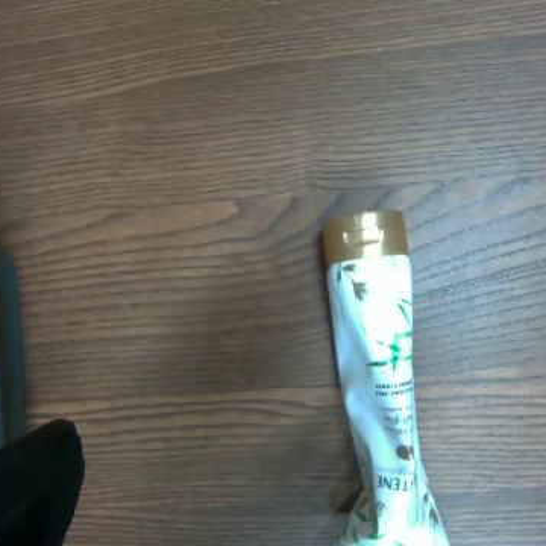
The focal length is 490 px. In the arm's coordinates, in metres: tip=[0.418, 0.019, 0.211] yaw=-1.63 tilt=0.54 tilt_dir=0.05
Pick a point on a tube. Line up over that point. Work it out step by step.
Tube: pixel (395, 516)
Where the gripper would land: (350, 362)
Error right in the picture ≈ 0.024 m
Error up in the picture ≈ -0.077 m
Picture right, in the arm's axes = (cos(yaw), sin(yaw)) = (cos(-1.63), sin(-1.63)) = (-0.059, -0.998)
Picture up, in the arm's axes = (-sin(yaw), cos(yaw)) = (0.998, -0.059)
Move = error right · picture right + error up · picture up = 0.024 · (-0.059, -0.998) + (-0.077) · (0.998, -0.059) = (-0.078, -0.019) m
Goal = tip + move = (0.418, 0.019) + (-0.078, -0.019) = (0.340, 0.000) m
Distance to move = √((-0.078)² + (-0.019)²) = 0.080 m
Lined up before moving (within 0.02 m)? 0.080 ≥ 0.02, so no
